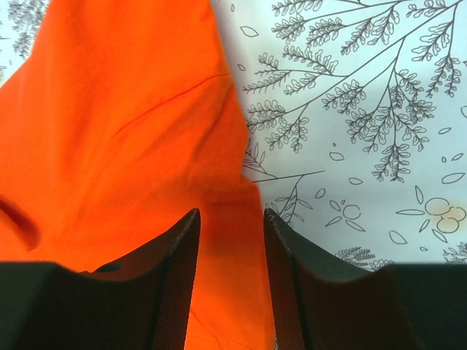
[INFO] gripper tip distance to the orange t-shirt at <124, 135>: 3in.
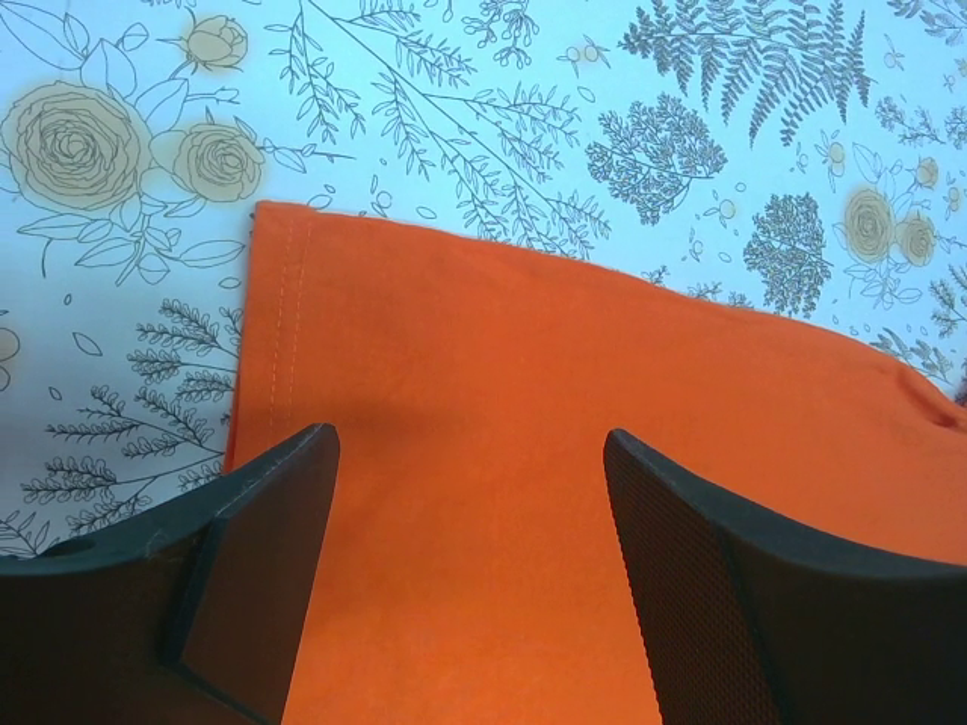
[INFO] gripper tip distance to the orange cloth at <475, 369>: 3in.
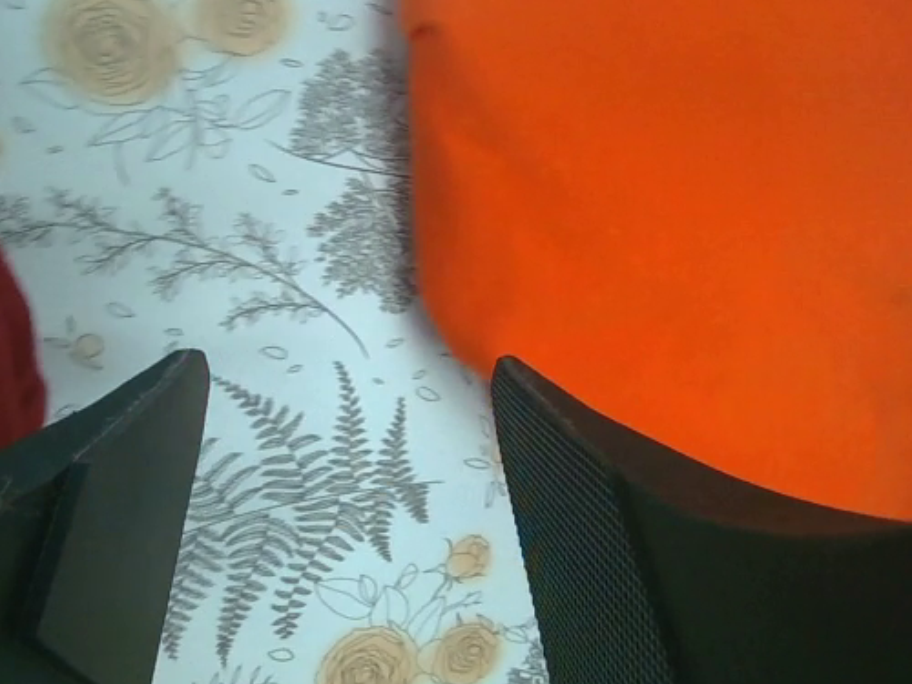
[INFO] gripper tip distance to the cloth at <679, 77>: 7in.
